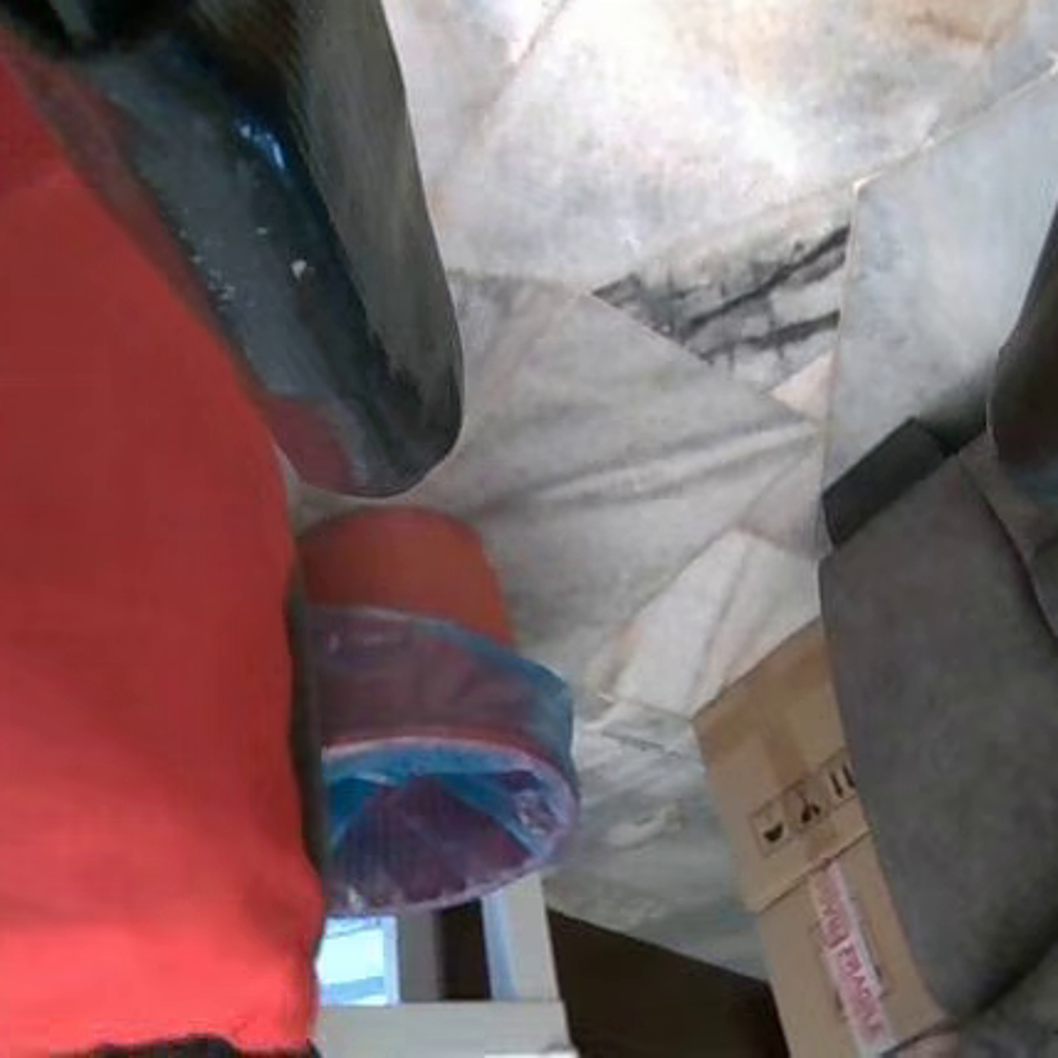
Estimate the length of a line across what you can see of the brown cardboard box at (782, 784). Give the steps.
True size ≈ 23.4 cm
Edges: (756, 667), (803, 874)
Apparent size = √((803 − 756)² + (874 − 667)²) = 212 px
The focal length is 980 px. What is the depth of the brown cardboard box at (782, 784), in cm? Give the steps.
Depth = focal length × true size / apparent size = 980 × 23.4 / 212 = 108.2 cm
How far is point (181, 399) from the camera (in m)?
0.365
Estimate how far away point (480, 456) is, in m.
0.854
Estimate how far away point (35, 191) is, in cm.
35.0
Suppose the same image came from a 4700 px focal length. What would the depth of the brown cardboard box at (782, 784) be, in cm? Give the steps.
Depth = focal length × true size / apparent size = 4700 × 23.4 / 212 = 518.8 cm
